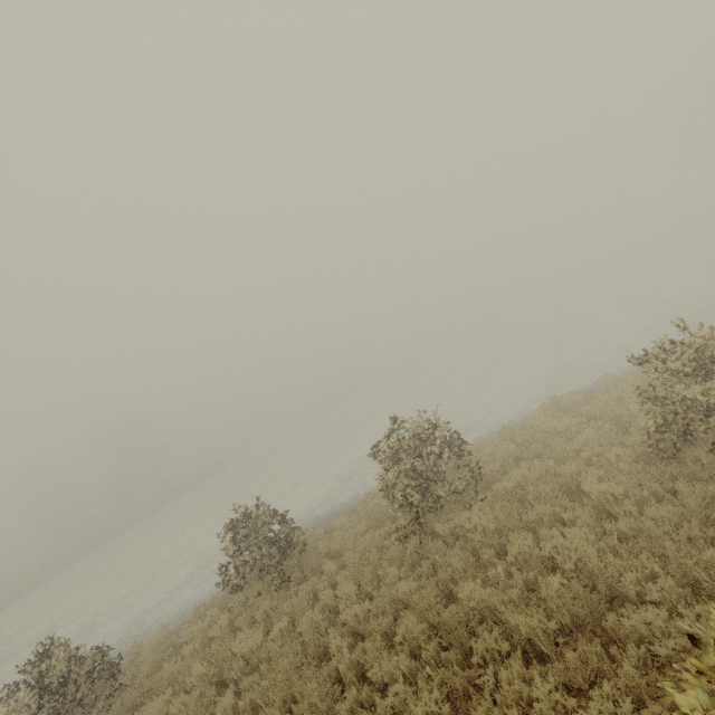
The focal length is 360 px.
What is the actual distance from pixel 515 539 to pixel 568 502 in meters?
1.53

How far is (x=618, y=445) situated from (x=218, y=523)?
22745 mm

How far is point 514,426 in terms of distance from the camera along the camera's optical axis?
12.5m

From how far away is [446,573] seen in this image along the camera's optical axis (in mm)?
6824

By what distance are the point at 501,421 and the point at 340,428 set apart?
77.6 ft

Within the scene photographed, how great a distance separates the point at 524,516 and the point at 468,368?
2679 centimetres

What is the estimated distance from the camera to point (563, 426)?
10.3 m

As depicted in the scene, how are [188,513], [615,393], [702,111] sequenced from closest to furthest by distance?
[615,393] < [188,513] < [702,111]

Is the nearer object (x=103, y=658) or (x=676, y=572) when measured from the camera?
(x=676, y=572)

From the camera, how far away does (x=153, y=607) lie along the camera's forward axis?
14398 millimetres

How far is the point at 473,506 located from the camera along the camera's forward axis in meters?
8.76

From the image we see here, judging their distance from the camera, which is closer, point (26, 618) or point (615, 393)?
point (615, 393)

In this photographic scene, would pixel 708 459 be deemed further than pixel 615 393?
No

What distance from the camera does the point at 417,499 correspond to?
324 inches

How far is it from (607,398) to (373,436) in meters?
16.2

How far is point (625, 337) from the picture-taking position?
1745 centimetres

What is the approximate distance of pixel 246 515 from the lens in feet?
33.7

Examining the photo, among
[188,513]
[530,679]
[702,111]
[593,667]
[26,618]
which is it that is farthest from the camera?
[702,111]

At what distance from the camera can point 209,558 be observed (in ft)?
55.8
